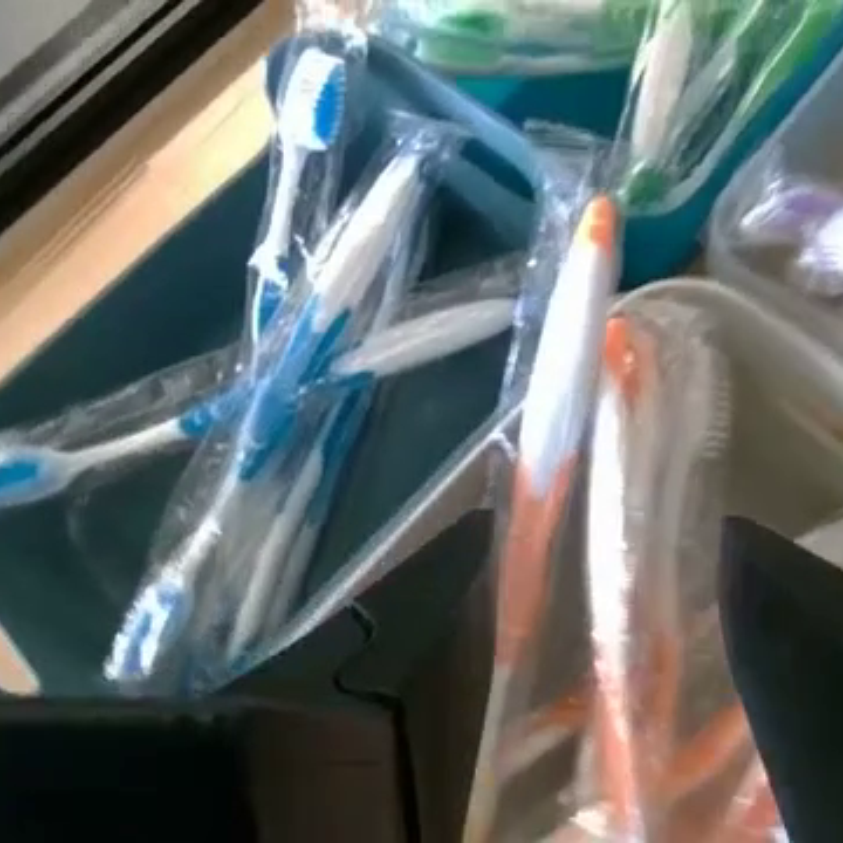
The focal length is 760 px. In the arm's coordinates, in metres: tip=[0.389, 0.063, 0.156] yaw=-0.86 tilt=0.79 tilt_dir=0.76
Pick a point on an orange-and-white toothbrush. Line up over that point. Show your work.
Orange-and-white toothbrush: at (565, 364)
Spot straight below the gripper: (597, 639)
Gap right in the image ≈ -0.006 m
Gap up in the image ≈ 0.061 m
Image right, in the arm's axes = (cos(yaw), sin(yaw)) = (cos(-0.86), sin(-0.86)) = (0.652, -0.758)
Image up, in the arm's axes = (-sin(yaw), cos(yaw)) = (0.758, 0.652)
Move = gap right × image right + gap up × image up = -0.006 × (0.652, -0.758) + 0.061 × (0.758, 0.652) = (0.042, 0.044) m
New position = tip + move = (0.389, 0.063) + (0.042, 0.044) = (0.431, 0.107) m
Length of the move = √(0.042² + 0.044²) = 0.061 m
Already lined up (within 0.02 m)? 0.061 ≥ 0.02, so no
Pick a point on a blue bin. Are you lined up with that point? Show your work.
Blue bin: at (50, 574)
Spot straight below the gripper: (597, 639)
Gap right in the image ≈ -0.159 m
Gap up in the image ≈ 0.025 m
Image right, in the arm's axes = (cos(yaw), sin(yaw)) = (cos(-0.86), sin(-0.86)) = (0.652, -0.758)
Image up, in the arm's axes = (-sin(yaw), cos(yaw)) = (0.758, 0.652)
Move = gap right × image right + gap up × image up = -0.159 × (0.652, -0.758) + 0.025 × (0.758, 0.652) = (-0.085, 0.137) m
New position = tip + move = (0.389, 0.063) + (-0.085, 0.137) = (0.304, 0.200) m
Length of the move = √((-0.085)² + 0.137²) = 0.161 m
Lined up (within 0.02 m)? 0.161 ≥ 0.02, so no
